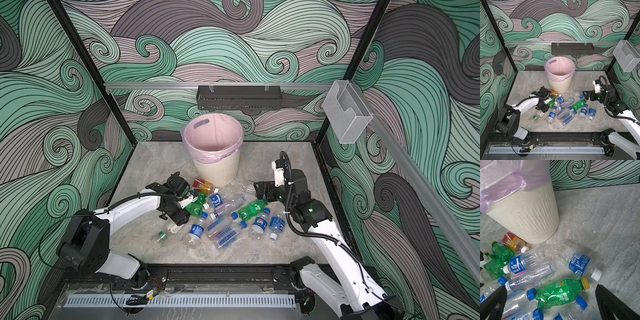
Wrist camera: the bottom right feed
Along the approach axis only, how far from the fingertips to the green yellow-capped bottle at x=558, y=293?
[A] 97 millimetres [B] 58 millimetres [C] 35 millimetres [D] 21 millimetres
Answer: [A] 97 millimetres
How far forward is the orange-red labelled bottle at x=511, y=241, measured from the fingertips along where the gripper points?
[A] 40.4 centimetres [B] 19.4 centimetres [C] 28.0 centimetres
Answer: [C] 28.0 centimetres
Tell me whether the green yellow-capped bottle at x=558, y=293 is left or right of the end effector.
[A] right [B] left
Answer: [A] right
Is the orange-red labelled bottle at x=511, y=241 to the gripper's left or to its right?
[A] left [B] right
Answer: [A] left
